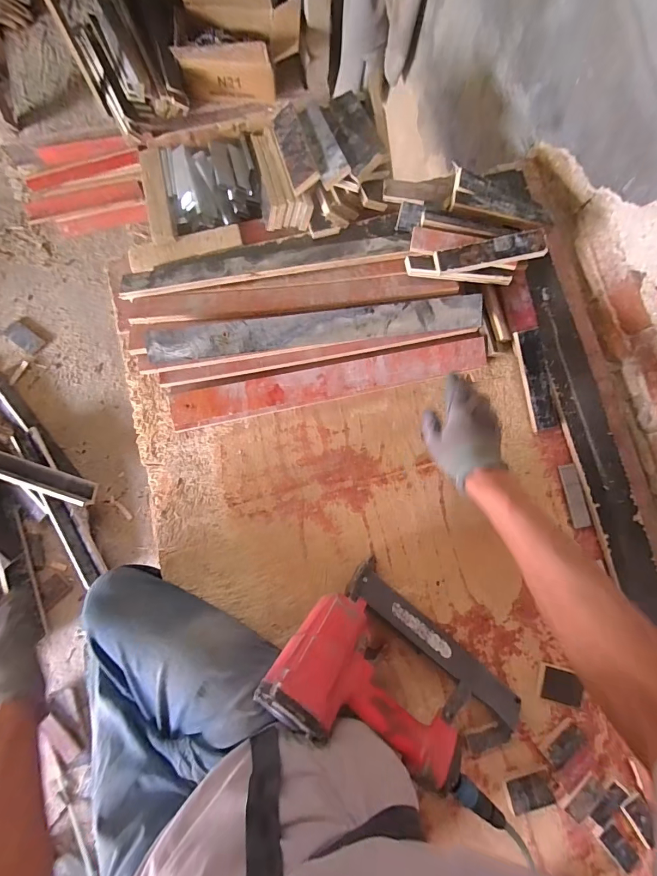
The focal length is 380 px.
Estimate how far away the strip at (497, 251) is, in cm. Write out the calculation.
Endpoints: (438, 267), (546, 240)
Actual size ≈ 16.7 cm
Apparent size = √((546 - 438)² + (267 - 240)²) = 111 px
Depth = focal length · actual size / apparent size = 380 · 16.7 / 111 = 57.2 cm
